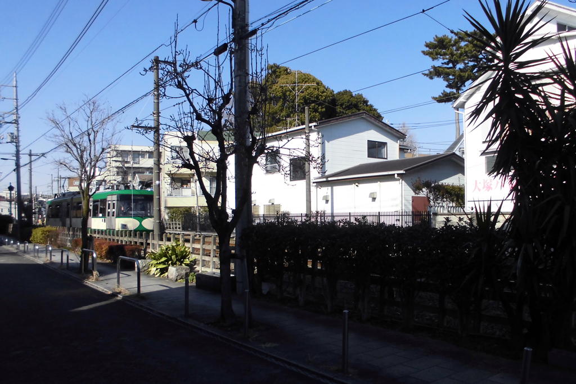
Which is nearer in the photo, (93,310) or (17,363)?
(17,363)

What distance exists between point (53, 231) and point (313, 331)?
86.9ft

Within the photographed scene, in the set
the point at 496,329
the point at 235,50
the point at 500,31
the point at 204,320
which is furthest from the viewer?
the point at 235,50

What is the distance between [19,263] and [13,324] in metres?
14.1

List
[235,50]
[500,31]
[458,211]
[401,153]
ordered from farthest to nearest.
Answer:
[401,153]
[458,211]
[235,50]
[500,31]

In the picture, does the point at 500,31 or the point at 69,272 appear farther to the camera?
the point at 69,272

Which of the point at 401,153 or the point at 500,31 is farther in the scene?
the point at 401,153

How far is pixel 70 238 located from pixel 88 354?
889 inches

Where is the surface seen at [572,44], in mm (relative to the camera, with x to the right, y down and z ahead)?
(11519, -5970, 19312)

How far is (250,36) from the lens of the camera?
10.7m

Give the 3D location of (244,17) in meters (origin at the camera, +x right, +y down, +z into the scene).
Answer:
(-1.01, -4.06, 11.05)

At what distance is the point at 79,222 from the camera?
30891 mm

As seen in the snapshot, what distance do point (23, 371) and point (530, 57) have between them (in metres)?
21.4

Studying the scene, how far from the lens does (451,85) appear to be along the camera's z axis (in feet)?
117

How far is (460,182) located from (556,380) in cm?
2361

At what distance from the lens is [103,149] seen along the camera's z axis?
60.4 feet

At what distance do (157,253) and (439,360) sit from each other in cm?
1126

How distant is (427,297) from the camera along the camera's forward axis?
849 cm

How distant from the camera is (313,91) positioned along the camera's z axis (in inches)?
1613

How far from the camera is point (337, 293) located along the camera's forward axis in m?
9.17

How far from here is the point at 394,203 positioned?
81.2 feet

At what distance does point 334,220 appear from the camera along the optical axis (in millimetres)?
9500

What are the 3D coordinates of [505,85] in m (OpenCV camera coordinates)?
(2.81, -1.37, 6.15)
